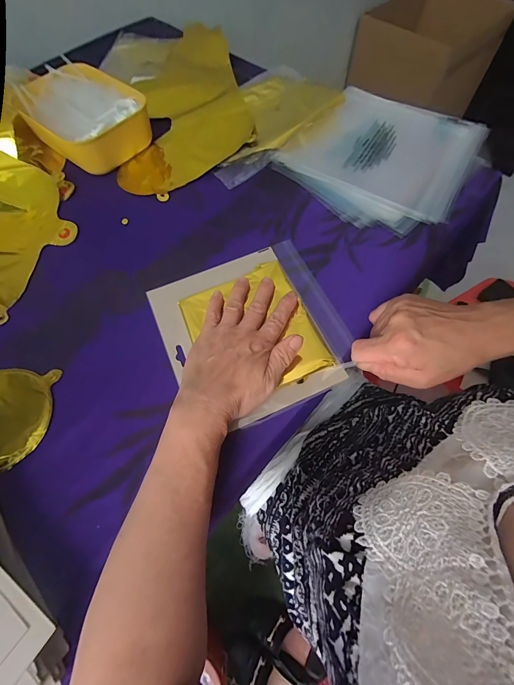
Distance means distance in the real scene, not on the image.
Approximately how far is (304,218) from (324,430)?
0.32 meters

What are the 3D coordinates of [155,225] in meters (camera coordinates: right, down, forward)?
(-0.137, -0.158, 0.410)

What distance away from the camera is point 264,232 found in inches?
15.79

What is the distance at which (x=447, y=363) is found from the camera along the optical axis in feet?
0.85

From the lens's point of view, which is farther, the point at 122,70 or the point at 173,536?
the point at 122,70

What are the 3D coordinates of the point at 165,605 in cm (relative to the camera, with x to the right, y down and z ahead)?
(-5.9, 16.8, 19.5)

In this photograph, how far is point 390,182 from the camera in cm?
40.8

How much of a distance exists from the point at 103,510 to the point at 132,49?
2.483 ft

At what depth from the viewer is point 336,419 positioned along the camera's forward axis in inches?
19.71

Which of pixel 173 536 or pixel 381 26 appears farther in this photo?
pixel 381 26

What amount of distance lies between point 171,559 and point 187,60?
2.406ft

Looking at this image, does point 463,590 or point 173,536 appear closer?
point 463,590

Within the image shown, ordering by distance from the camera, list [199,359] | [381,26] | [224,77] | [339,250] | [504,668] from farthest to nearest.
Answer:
[381,26] > [224,77] > [339,250] > [199,359] > [504,668]

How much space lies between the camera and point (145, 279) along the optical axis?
14.83 inches

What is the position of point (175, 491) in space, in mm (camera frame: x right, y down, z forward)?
(-61, 111, 227)

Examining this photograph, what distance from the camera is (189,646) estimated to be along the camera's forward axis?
7.50 inches

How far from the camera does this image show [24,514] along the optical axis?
0.867ft

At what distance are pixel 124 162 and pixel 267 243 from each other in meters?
0.27

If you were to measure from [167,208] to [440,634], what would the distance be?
0.48 meters

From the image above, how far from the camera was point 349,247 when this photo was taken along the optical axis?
1.300 ft

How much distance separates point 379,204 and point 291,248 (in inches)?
5.06

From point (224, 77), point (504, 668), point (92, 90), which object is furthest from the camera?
point (224, 77)

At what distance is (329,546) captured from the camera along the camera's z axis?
0.22m
